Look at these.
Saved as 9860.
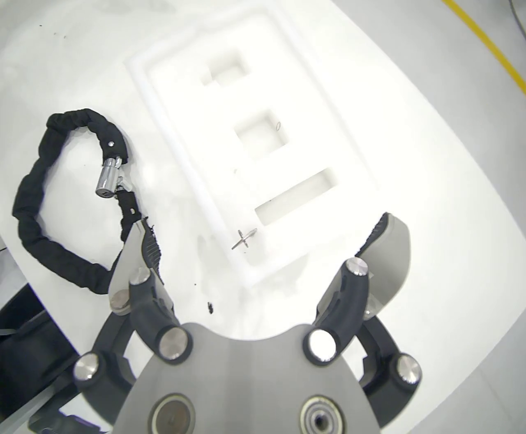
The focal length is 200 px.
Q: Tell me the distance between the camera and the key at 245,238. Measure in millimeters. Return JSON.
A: {"result_mm": 217}
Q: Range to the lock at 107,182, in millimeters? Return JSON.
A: {"result_mm": 213}
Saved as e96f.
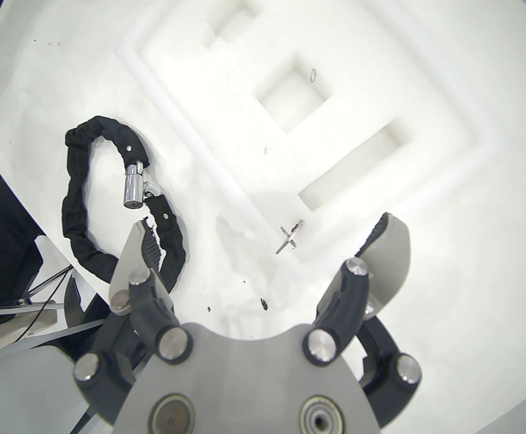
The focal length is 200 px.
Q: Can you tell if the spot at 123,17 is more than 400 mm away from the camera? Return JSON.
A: {"result": false}
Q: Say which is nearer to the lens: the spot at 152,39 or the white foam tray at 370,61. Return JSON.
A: {"result": "white foam tray at 370,61"}
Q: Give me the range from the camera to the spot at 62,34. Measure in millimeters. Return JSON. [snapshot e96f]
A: {"result_mm": 242}
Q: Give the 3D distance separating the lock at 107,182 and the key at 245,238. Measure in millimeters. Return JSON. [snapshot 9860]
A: {"result_mm": 164}
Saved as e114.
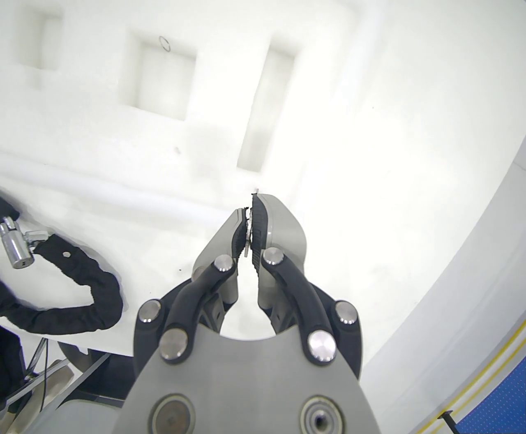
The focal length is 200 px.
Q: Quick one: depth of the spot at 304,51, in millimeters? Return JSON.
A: {"result_mm": 135}
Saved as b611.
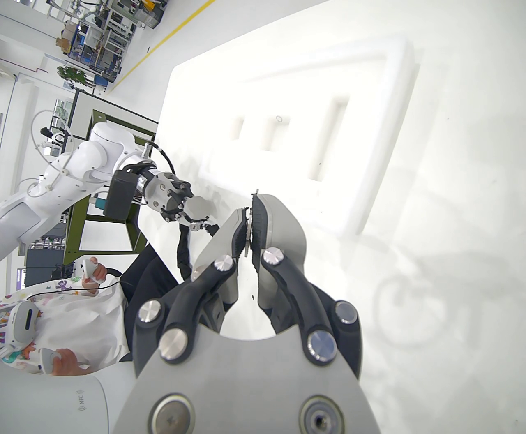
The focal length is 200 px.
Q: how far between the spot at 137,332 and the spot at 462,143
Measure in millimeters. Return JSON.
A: {"result_mm": 272}
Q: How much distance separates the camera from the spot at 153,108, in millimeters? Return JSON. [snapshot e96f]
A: {"result_mm": 230}
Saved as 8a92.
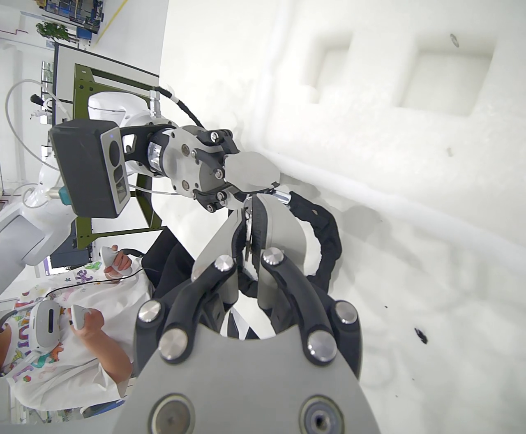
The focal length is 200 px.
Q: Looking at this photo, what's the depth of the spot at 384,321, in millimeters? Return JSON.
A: {"result_mm": 187}
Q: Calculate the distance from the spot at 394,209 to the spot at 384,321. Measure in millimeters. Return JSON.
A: {"result_mm": 123}
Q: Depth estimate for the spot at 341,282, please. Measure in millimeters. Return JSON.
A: {"result_mm": 217}
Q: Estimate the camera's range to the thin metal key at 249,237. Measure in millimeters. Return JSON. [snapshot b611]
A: {"result_mm": 123}
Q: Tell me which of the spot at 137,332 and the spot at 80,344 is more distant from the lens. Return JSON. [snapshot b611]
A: {"result": "spot at 80,344"}
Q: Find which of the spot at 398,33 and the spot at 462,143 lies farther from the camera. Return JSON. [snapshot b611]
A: {"result": "spot at 398,33"}
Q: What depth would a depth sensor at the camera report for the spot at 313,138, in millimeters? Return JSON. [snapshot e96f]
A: {"result_mm": 167}
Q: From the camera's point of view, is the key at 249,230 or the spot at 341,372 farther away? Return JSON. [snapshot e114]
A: {"result": "key at 249,230"}
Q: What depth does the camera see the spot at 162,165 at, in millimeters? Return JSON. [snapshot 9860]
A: {"result_mm": 258}
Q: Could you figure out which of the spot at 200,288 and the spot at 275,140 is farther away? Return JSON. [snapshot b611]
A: {"result": "spot at 275,140"}
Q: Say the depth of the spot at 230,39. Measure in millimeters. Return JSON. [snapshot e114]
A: {"result_mm": 130}
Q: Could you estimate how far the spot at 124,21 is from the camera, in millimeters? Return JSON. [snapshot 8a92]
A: {"result_mm": 2738}
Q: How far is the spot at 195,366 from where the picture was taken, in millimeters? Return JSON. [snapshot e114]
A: {"result_mm": 54}
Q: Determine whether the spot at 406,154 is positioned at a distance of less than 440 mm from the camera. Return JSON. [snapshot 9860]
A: {"result": true}
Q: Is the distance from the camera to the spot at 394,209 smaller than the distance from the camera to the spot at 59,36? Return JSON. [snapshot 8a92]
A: {"result": true}
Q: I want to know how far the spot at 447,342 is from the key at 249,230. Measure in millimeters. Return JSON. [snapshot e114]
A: {"result_mm": 2181}
